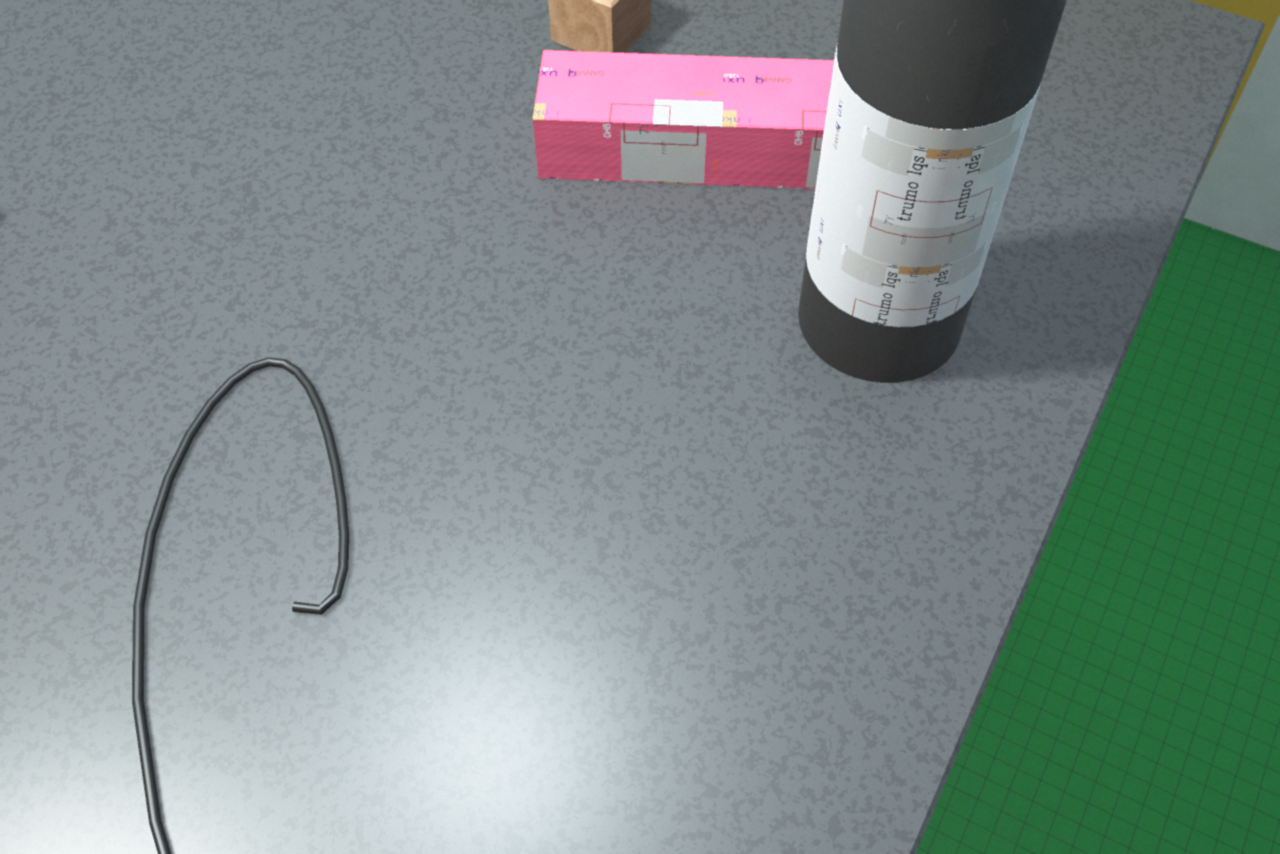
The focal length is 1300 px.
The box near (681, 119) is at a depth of 62.6 cm.
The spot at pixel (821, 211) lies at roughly 53.6 cm from the camera.
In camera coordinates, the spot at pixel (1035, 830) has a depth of 138.3 cm.
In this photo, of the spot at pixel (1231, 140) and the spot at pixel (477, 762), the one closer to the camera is the spot at pixel (477, 762).
